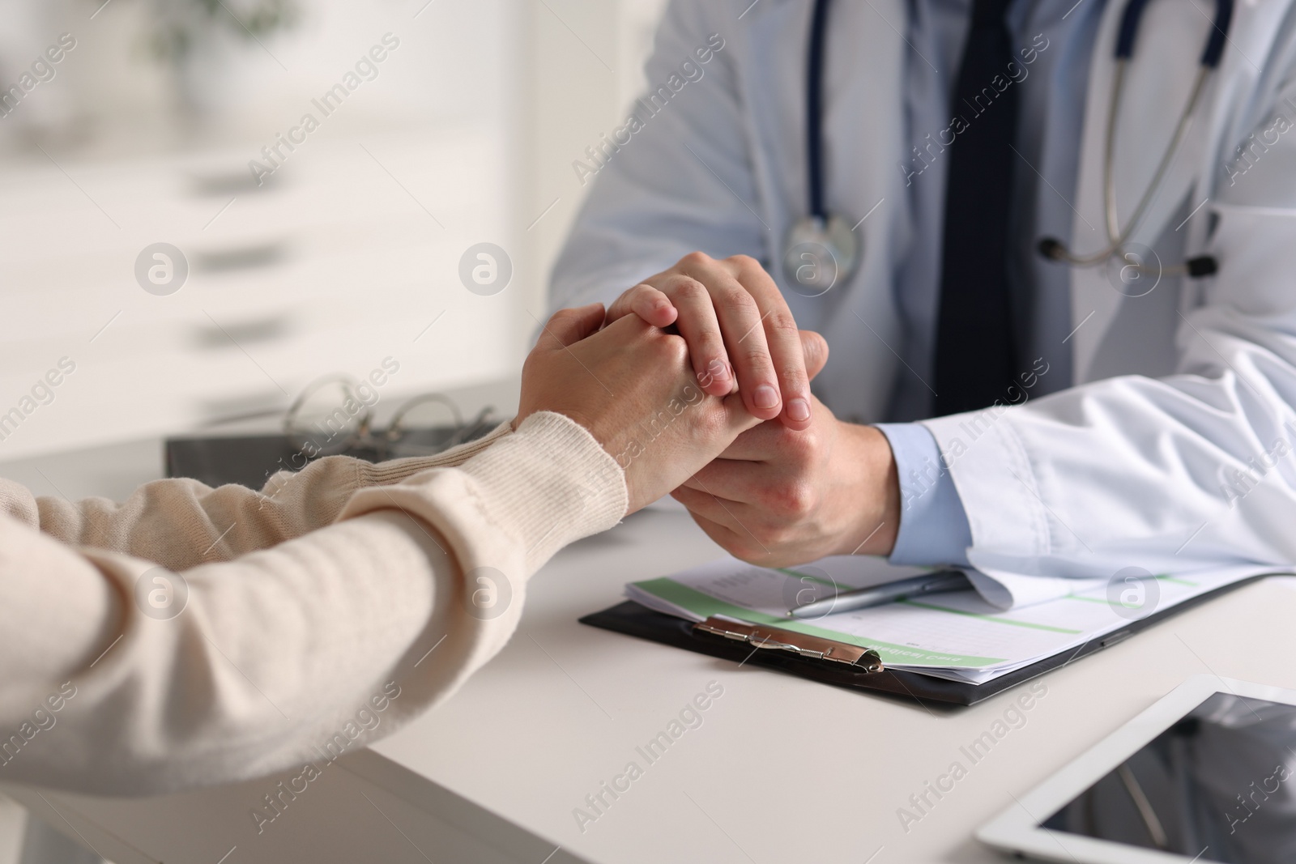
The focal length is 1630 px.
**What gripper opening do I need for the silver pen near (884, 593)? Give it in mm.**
8

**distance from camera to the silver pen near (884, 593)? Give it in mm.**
754

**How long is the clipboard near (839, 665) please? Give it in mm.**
285

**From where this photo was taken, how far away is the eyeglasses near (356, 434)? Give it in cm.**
90.9

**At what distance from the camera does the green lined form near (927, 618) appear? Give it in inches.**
28.9

